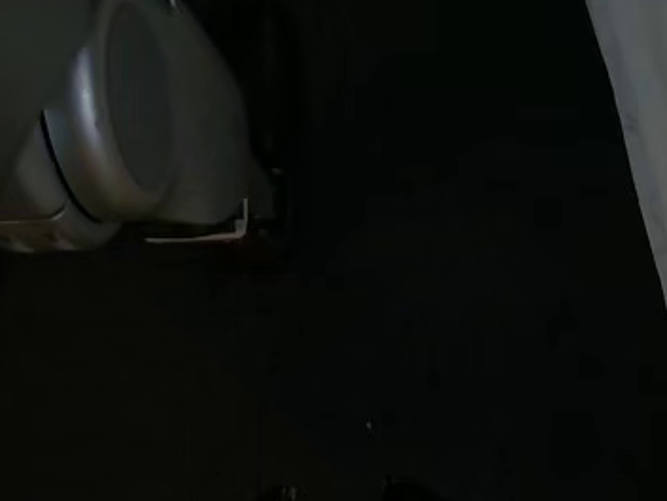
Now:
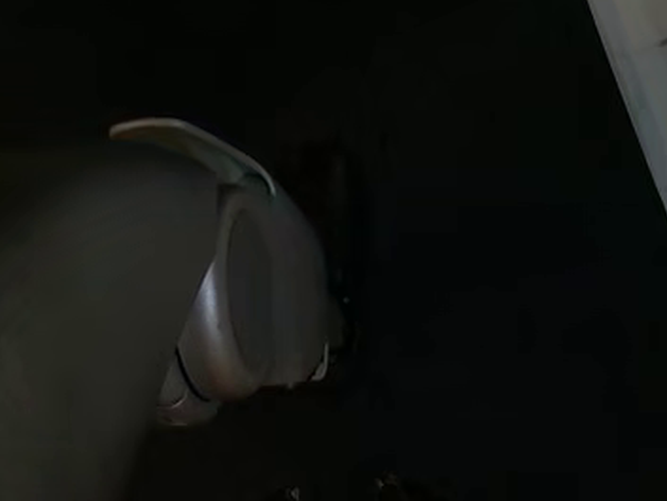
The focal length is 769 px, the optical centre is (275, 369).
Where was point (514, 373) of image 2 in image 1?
[450, 248]
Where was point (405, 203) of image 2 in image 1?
[339, 67]
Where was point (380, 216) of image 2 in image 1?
[314, 82]
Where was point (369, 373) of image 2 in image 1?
[303, 249]
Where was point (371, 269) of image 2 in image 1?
[304, 139]
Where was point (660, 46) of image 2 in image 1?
out of view
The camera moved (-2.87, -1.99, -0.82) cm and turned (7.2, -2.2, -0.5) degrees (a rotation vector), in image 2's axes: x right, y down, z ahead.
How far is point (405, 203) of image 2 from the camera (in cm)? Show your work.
In image 1: (339, 67)
Lens distortion: small
Without the rotation = (339, 67) rotated by (-7.2, 2.2, 0.5) degrees = (368, 174)
Disparity in x = 368 - 405 = -37 px
Pixels from centre = 368 - 275 = 93 px
Depth = (focal length * move right - pixels from centre * move ahead) / disparity = (769 * (-2.87) - 93 * (-0.82)) / (-37) = (-2207.03 - (-76.26)) / (-37) = -2130.77 / (-37) = 57.6 cm
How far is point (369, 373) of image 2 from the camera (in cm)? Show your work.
In image 1: (303, 249)
Lens distortion: small
Without the rotation = (303, 249) rotated by (-7.2, 2.2, 0.5) degrees = (333, 347)
Disparity in x = 333 - 369 = -36 px
Pixels from centre = 333 - 275 = 58 px
Depth = (focal length * move right - pixels from centre * move ahead) / disparity = (769 * (-2.87) - 58 * (-0.82)) / (-36) = (-2207.03 - (-47.56)) / (-36) = -2159.47 / (-36) = 60.0 cm
